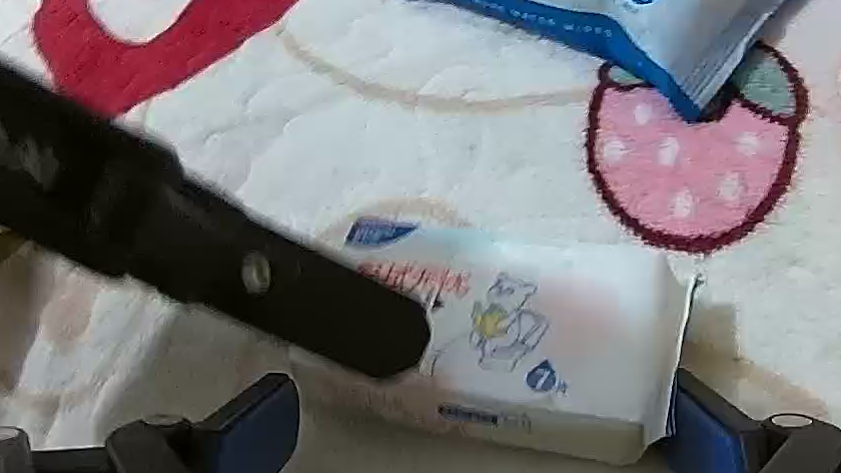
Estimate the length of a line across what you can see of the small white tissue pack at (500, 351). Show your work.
Physical size ≈ 4.0 cm
Edges: (486, 440), (518, 240)
Apparent size = √((518 − 486)² + (440 − 240)²) = 203 px
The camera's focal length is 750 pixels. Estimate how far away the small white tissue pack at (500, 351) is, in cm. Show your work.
Depth = focal length × physical size ÷ apparent size = 750 × 4.0 ÷ 203 = 14.8 cm
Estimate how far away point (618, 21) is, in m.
0.19
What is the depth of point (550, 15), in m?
0.21
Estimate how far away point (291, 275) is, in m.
0.11
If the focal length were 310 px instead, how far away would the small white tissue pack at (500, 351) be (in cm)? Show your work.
Depth = focal length × physical size ÷ apparent size = 310 × 4.0 ÷ 203 = 6.1 cm
